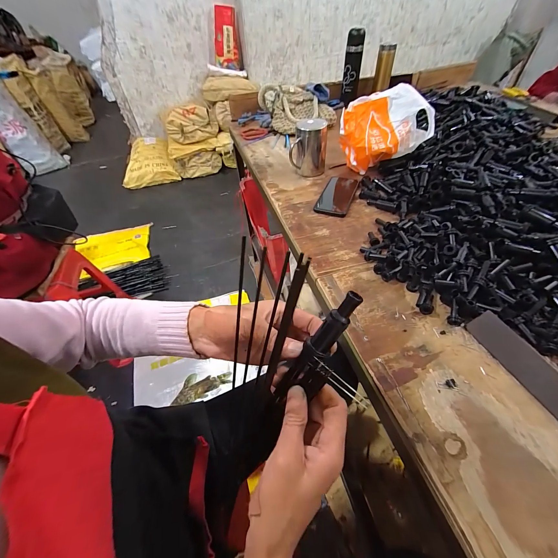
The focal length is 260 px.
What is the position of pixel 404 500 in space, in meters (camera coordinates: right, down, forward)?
(0.381, 0.671, 0.775)

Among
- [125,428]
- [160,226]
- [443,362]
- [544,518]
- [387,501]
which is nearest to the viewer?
[544,518]

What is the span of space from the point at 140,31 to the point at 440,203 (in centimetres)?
244.6

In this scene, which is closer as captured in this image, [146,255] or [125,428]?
[125,428]

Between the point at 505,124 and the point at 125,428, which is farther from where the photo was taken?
the point at 505,124

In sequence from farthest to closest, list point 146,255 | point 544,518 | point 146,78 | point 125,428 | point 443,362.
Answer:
point 146,78, point 146,255, point 125,428, point 443,362, point 544,518

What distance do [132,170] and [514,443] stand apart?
2.486 metres

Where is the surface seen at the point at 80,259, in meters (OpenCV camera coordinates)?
(-0.799, -0.077, 1.030)

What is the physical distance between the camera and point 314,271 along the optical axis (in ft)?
1.512

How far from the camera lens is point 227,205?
1.860 meters

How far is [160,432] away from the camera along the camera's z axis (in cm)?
39.2

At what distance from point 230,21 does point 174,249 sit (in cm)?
173.1

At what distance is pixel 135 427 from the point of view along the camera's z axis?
407 mm

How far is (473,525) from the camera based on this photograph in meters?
0.236

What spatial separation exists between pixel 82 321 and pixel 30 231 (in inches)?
24.94

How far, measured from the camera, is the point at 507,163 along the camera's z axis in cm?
55.5

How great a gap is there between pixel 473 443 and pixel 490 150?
2.048 feet

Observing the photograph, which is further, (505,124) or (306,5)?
(306,5)

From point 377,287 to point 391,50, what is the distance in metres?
1.012

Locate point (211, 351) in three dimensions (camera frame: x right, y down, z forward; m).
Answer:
(-0.071, 0.077, 0.272)

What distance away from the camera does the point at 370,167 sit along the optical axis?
2.280 ft

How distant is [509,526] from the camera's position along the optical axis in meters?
0.235

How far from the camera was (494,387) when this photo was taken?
0.315 metres
